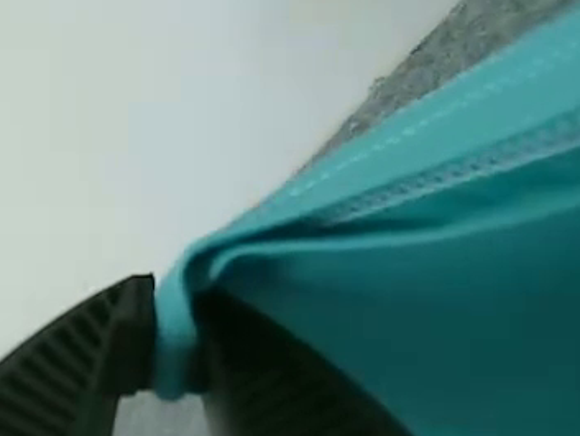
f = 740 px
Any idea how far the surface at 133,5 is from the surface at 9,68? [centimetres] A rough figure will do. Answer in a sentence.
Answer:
Measured point to point, the surface at 133,5 and the surface at 9,68 are 6 cm apart.
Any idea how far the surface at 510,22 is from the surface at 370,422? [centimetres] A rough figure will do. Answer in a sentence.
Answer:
Measured point to point, the surface at 510,22 and the surface at 370,422 are 28 cm apart.
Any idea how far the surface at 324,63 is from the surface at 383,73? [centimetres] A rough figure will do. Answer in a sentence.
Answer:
Measured point to point, the surface at 324,63 and the surface at 383,73 are 4 cm apart.
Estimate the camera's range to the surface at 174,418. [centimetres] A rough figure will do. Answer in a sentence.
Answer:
Measured from the camera, the surface at 174,418 is 39 cm away.
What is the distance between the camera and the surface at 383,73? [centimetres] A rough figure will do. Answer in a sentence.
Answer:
The surface at 383,73 sits 38 cm from the camera.
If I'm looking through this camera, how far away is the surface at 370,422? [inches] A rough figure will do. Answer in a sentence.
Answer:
Looking through the camera, the surface at 370,422 is about 4 in away.
